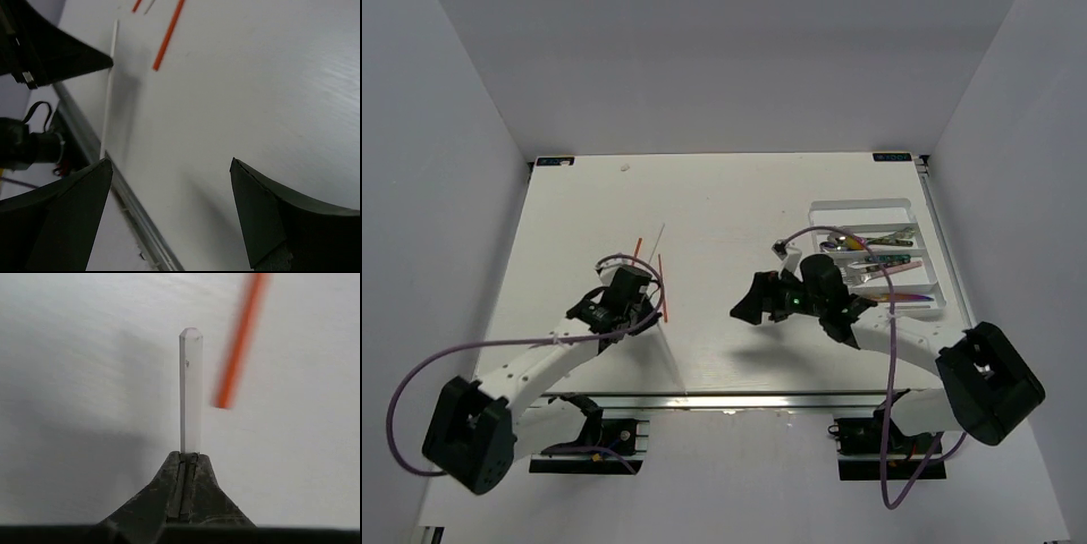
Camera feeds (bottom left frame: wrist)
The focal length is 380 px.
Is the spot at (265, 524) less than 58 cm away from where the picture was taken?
Yep.
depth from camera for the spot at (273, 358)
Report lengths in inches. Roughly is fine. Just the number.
8
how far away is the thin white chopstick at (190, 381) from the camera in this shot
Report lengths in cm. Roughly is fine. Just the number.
20
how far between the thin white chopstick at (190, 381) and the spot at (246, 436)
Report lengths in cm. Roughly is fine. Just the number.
5
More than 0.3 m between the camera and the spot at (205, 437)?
Nope.
